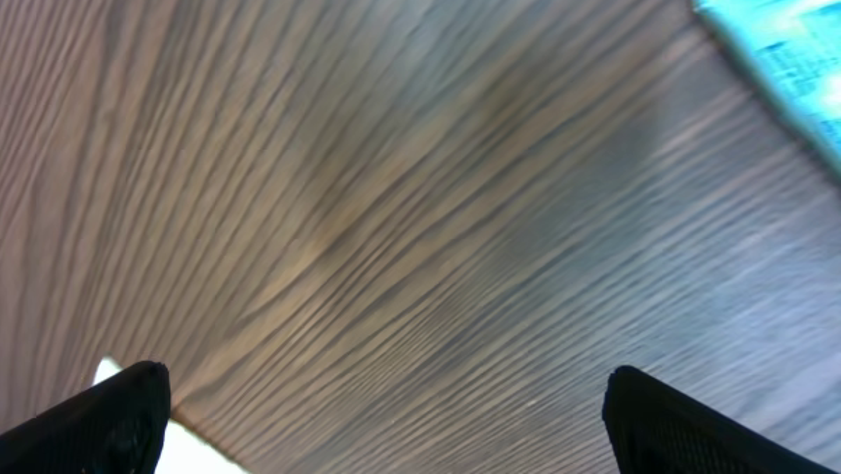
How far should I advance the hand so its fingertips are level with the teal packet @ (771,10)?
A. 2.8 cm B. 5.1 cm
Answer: B.
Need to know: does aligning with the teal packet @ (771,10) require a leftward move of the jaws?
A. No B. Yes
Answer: A.
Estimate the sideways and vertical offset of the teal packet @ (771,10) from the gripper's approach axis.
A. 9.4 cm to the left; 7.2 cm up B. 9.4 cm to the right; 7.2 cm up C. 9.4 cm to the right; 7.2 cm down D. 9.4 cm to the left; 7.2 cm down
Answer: B.
